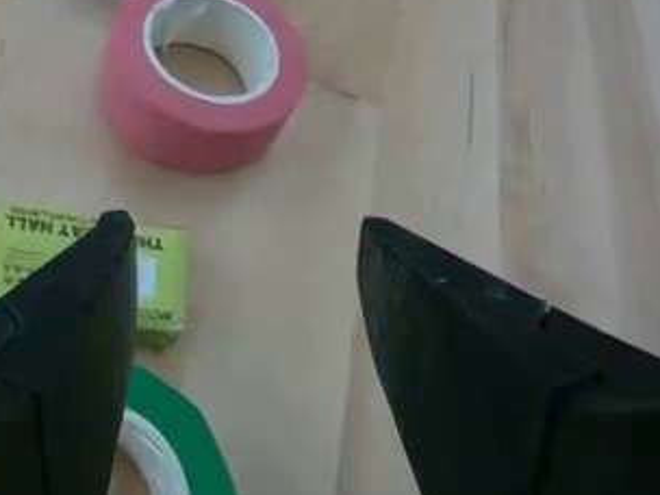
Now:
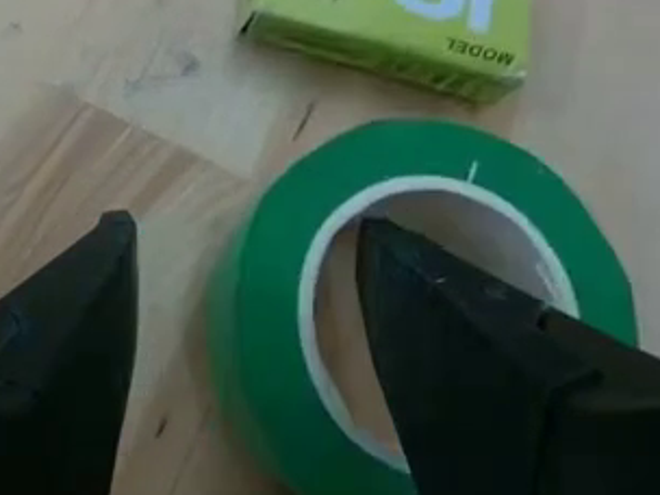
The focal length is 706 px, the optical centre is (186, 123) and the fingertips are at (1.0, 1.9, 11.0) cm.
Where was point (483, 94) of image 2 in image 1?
[159, 341]
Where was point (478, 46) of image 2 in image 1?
[146, 309]
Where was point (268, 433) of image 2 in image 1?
out of view
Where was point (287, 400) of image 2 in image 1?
out of view
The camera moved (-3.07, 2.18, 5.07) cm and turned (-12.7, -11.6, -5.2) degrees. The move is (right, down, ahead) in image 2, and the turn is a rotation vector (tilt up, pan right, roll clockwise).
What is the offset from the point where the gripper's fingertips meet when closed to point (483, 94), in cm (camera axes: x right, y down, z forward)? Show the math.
Same point in image 1: (159, 341)
Lens distortion: small
With the camera's turn undone = (159, 341) rotated by (12.7, 11.6, 5.2) degrees = (289, 182)
Parallax in x = 289 − 483 = -194 px
Pixels from centre = 289 − 186 = 103 px
Depth = (focal length × move right − pixels from centre × move ahead) / parallax = (706 × (-3.07) − 103 × 5.07) / (-194) = (-2167.42 − 522.21) / (-194) = -2689.63 / (-194) = 13.9 cm
Right of the camera = (x − centre x) × depth / focal length = (483 − 186) × 13.9 / 706 = 5.8 cm
Down from the camera = (y − centre y) × depth / focal length = (94 − 123) × 13.9 / 706 = -0.6 cm
From the fingertips = (right, down, depth) − fingertips = (5.8, -0.6, 13.9) − (1.0, 1.9, 11.0) = (4.8, -2.5, 2.9) cm
Between the fingers? no
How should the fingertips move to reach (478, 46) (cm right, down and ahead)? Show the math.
Same point in image 1: (146, 309)
Lens distortion: small
With the camera's turn undone = (146, 309) rotated by (12.7, 11.6, 5.2) degrees = (280, 151)
Parallax in x = 280 − 478 = -198 px
Pixels from centre = 280 − 186 = 94 px
Depth = (focal length × move right − pixels from centre × move ahead) / parallax = (706 × (-3.07) − 94 × 5.07) / (-198) = (-2167.42 − 476.58) / (-198) = -2644 / (-198) = 13.4 cm
Right of the camera = (x − centre x) × depth / focal length = (478 − 186) × 13.4 / 706 = 5.5 cm
Down from the camera = (y − centre y) × depth / focal length = (46 − 123) × 13.4 / 706 = -1.5 cm
From the fingertips = (right, down, depth) − fingertips = (5.5, -1.5, 13.4) − (1.0, 1.9, 11.0) = (4.5, -3.4, 2.4) cm
Between the fingers? no
